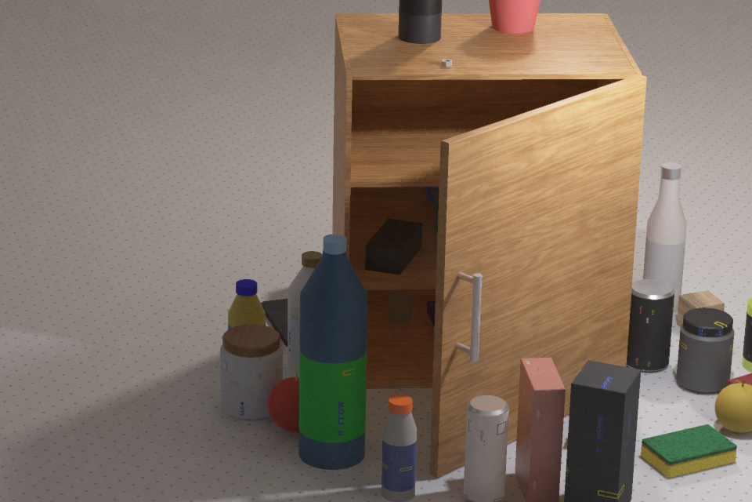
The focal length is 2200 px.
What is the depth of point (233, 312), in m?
3.089
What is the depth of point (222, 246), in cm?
358.7
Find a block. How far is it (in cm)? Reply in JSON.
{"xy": [393, 246], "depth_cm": 308.8}
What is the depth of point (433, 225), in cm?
326.5
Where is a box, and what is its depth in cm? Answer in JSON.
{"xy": [540, 430], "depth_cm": 277.7}
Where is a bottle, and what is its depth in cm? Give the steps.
Pixel: (333, 361)
Edges: (331, 469), (335, 234)
Size in pixels = √((335 - 331)² + (469 - 234)²) = 235 px
Actual size ≈ 31.8 cm
Distance from the camera = focal length · actual size / size in pixels = 2200 · 31.8 / 235 = 297.7 cm
